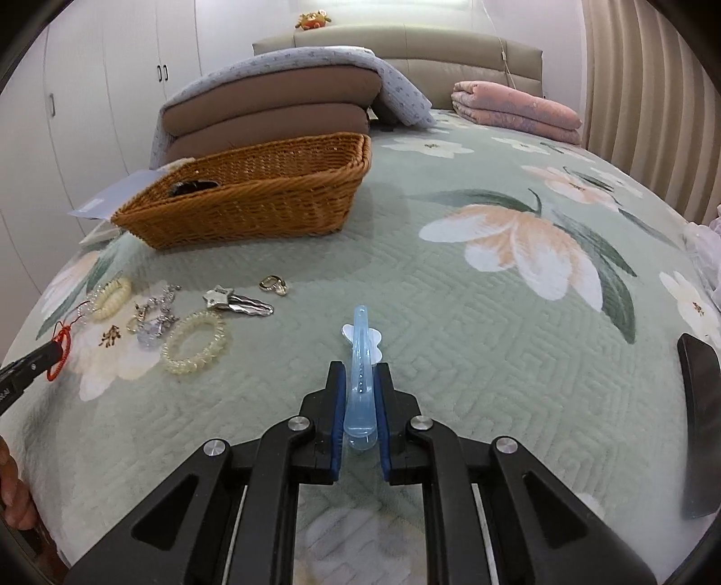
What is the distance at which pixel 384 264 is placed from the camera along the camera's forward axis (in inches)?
7.95

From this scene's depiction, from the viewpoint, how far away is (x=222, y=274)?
208mm

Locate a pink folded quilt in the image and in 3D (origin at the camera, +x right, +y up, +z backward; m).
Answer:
[514, 110], at (0.686, 0.839, -0.869)

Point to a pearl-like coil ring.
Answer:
[194,344]

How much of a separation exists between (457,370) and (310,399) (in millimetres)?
79

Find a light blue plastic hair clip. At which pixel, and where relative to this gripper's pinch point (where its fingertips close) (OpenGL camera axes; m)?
(361, 360), offset (0.000, 0.008, 0.002)

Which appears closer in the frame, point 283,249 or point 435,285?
point 435,285

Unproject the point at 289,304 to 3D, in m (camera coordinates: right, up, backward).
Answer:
(-0.045, -0.003, -0.176)

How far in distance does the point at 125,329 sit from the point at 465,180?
426 millimetres

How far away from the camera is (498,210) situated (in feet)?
0.870

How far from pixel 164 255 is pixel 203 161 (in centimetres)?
17.4

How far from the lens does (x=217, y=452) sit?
0.061 meters

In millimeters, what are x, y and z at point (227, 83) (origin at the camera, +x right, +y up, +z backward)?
(-350, 576, -501)

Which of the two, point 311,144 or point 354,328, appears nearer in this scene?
point 354,328

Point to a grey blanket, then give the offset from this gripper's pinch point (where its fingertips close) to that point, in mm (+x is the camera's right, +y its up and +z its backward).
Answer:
[405, 97], offset (121, 570, -452)

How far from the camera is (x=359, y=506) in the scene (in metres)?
0.090

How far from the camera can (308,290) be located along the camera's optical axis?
0.611 ft

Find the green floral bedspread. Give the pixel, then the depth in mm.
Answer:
(451, 315), 162 mm

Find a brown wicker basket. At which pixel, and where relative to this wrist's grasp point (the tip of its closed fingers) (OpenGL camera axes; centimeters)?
[253,198], offset (-8.4, 11.5, -6.5)

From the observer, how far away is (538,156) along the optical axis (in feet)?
1.731

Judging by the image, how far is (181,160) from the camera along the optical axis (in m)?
0.528

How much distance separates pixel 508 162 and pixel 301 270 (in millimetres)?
475

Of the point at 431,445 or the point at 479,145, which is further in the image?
the point at 479,145
